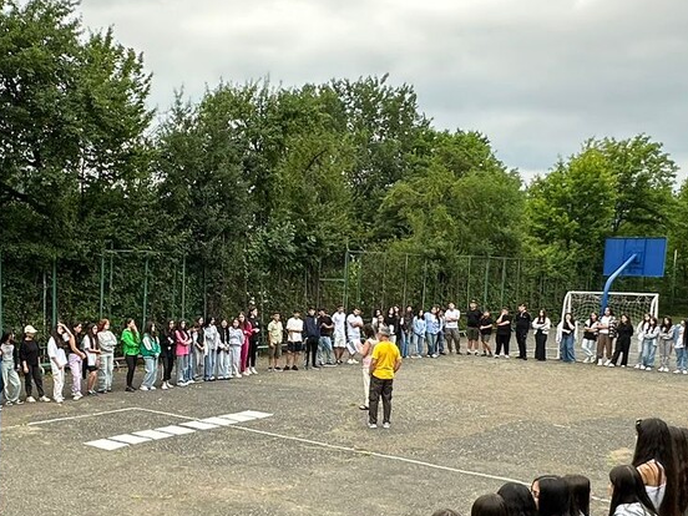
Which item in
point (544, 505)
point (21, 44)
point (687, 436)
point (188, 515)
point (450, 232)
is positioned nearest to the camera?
point (544, 505)

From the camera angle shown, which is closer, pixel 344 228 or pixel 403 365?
pixel 403 365

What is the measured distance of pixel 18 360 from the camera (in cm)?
1555

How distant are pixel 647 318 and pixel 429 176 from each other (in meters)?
25.1

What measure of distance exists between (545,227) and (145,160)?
30813mm

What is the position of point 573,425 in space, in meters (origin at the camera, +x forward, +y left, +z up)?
(15.36, -4.23, -3.18)

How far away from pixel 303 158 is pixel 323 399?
22.4 meters

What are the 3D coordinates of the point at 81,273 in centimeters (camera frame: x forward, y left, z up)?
(1980, 680, -38)

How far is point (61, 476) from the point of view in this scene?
32.5 ft

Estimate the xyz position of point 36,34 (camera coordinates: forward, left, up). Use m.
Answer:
(18.34, 7.22, 5.24)

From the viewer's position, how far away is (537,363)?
25.9 metres

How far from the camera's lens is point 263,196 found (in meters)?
29.4

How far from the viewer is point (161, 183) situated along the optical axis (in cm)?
2254

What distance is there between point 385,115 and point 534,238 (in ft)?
68.8

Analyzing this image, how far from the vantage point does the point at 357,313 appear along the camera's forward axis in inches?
1045

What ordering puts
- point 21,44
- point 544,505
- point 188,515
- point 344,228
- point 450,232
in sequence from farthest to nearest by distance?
point 450,232, point 344,228, point 21,44, point 188,515, point 544,505

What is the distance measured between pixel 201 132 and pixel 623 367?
47.6 ft

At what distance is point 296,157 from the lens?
125 feet

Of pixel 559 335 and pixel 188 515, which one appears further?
pixel 559 335

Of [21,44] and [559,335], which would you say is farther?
[559,335]

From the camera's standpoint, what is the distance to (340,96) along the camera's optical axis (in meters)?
65.0

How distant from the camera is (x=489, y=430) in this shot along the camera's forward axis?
14.5 metres

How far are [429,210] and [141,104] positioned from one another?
74.1 feet
